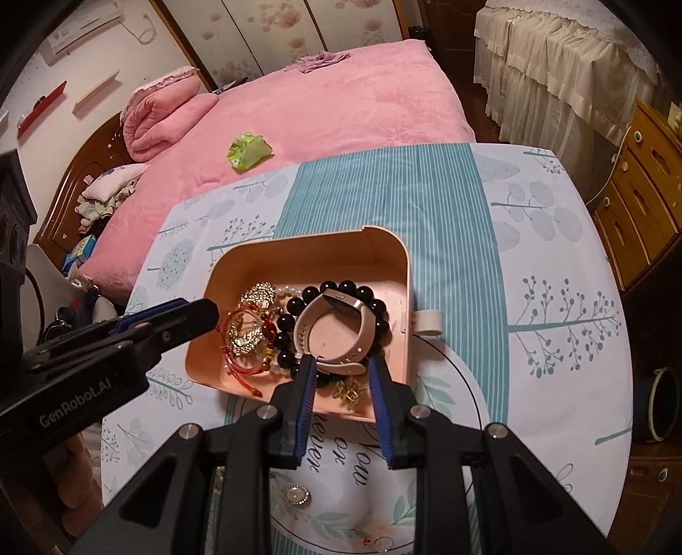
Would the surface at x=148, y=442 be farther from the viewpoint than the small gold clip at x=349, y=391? yes
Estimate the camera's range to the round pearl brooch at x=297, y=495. 15.4 cm
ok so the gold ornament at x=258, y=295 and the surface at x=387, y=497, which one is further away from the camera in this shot the gold ornament at x=258, y=295
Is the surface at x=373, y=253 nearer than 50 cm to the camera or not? yes
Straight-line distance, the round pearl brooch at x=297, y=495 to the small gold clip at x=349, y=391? 9.7 cm
